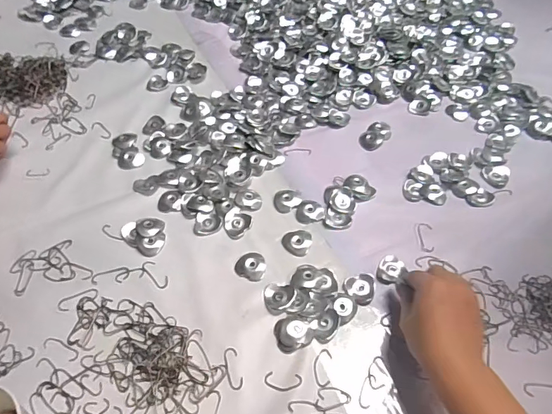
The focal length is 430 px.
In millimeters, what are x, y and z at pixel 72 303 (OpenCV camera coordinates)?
(-233, 110, 489)

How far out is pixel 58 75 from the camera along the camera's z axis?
729mm

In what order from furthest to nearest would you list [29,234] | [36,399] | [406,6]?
[406,6] → [29,234] → [36,399]

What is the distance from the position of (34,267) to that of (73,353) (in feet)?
0.425

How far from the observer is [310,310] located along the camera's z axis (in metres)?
0.479

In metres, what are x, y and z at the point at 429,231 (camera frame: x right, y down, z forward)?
(0.196, 0.031, 0.552)

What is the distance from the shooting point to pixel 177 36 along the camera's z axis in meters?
0.823

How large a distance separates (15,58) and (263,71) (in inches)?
17.51

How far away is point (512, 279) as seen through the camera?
510mm

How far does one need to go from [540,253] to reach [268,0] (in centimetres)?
66.4

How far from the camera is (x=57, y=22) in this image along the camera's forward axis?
2.739 feet

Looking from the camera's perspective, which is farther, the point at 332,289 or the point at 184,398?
the point at 332,289

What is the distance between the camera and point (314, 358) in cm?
45.5

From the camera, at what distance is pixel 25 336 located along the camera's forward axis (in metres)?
0.467

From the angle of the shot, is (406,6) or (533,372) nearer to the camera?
(533,372)

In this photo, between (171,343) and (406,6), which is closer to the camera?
(171,343)

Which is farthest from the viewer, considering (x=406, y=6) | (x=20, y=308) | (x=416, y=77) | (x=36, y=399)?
(x=406, y=6)

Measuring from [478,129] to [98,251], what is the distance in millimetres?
576

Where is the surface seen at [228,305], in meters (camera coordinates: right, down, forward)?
(-0.054, 0.112, 0.490)

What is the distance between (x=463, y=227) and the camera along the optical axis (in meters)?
0.553

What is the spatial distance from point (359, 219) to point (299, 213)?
0.078 meters

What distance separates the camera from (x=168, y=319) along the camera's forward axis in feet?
1.543

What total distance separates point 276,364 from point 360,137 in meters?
0.361
